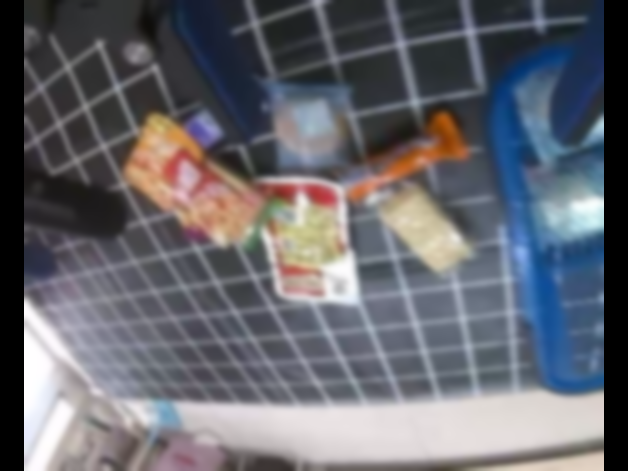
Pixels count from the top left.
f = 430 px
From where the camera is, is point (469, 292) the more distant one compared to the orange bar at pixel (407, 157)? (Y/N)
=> Y
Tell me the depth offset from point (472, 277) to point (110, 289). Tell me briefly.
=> Roughly 0.149 meters farther from the camera.
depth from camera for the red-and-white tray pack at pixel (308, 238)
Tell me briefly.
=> Close to 0.397 meters.
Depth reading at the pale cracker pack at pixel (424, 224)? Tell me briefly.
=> 0.348 meters or so.
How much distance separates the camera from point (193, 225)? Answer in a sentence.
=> It's about 0.417 meters away.
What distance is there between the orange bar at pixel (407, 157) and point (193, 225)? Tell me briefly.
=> roughly 0.221 meters
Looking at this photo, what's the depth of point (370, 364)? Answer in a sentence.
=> It's about 0.497 meters away.
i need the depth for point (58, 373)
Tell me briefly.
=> Depth: 1.711 meters.
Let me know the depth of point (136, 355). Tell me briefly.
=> Roughly 0.618 meters.
